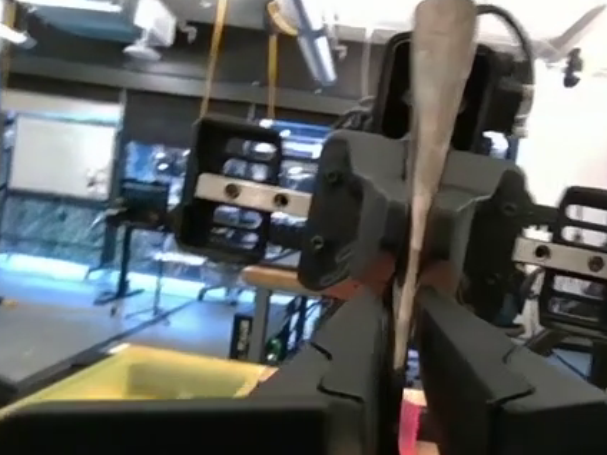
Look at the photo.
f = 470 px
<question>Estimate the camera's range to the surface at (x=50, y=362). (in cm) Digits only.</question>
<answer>281</answer>
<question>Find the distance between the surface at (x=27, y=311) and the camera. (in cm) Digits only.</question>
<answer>372</answer>
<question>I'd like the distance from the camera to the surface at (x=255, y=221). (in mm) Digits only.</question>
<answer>197</answer>
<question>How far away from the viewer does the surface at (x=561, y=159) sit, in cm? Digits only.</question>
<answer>405</answer>
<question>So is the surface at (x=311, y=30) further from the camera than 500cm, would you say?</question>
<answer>No</answer>
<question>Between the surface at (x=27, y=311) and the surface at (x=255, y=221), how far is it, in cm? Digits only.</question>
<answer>411</answer>
